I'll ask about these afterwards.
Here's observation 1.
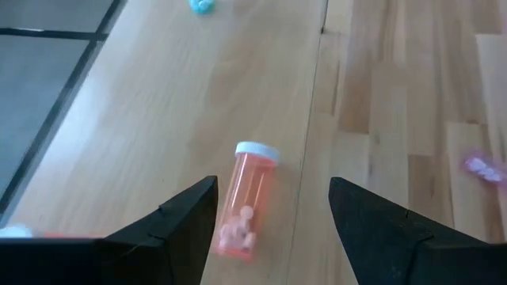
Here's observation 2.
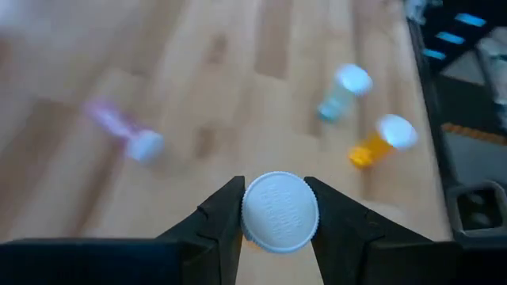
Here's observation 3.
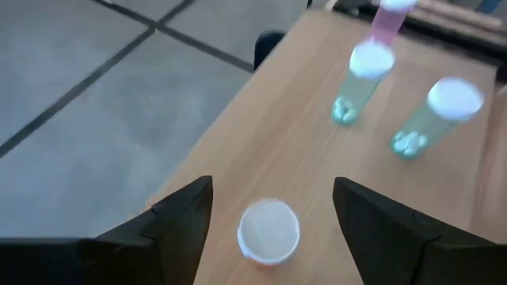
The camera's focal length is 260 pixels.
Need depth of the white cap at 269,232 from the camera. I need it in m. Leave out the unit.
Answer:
0.108
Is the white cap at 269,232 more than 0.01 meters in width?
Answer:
Yes.
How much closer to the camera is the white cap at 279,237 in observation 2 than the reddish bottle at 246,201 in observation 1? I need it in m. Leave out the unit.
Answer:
0.084
